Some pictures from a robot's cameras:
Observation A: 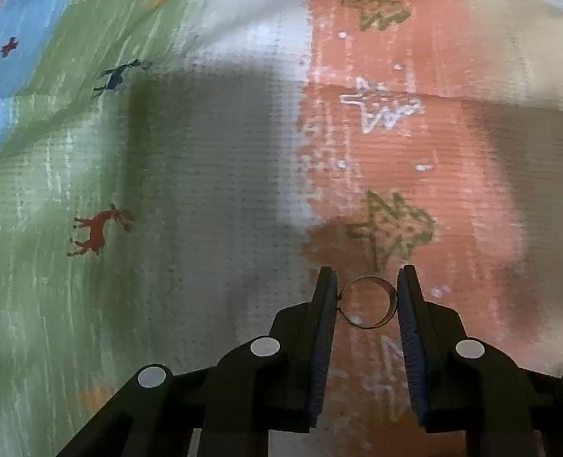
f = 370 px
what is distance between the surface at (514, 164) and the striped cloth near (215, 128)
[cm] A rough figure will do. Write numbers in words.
Sixteen centimetres.

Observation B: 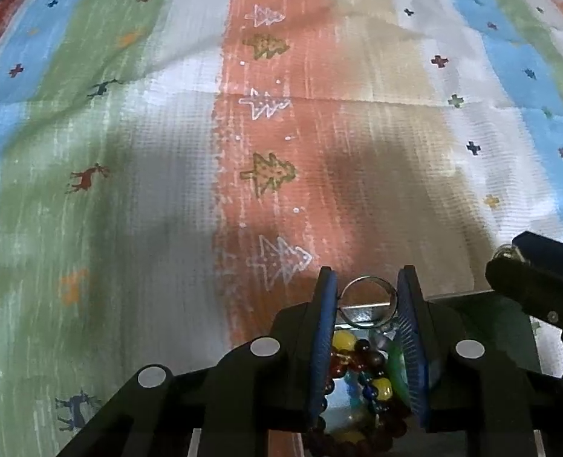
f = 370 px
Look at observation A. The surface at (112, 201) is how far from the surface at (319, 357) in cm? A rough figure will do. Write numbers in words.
Thirteen centimetres.

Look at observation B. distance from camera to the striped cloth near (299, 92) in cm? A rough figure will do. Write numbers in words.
Thirty-one centimetres.

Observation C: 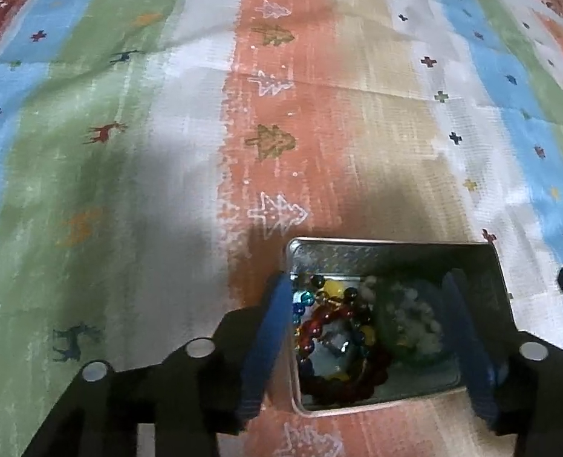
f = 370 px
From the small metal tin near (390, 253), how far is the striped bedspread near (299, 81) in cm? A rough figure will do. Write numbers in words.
Twenty centimetres.

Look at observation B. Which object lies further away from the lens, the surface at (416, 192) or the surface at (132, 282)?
The surface at (416, 192).

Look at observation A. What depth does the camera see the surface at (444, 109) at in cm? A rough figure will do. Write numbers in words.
Eighteen centimetres.

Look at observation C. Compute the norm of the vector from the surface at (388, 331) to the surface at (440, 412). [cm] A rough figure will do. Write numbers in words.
Seven centimetres.

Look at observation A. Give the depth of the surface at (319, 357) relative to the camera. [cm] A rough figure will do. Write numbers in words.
Eight centimetres.

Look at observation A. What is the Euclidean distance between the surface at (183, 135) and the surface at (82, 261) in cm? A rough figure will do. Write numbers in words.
Eight centimetres.

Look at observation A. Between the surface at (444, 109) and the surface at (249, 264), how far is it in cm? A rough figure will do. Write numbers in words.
Thirteen centimetres.

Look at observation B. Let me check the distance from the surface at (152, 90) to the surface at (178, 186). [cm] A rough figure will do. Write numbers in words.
Nine centimetres.

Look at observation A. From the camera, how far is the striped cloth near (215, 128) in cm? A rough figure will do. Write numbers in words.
Eighteen centimetres.

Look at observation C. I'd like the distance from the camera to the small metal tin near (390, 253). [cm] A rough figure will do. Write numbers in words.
Twenty-two centimetres.

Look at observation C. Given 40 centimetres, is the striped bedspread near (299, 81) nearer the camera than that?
Yes.

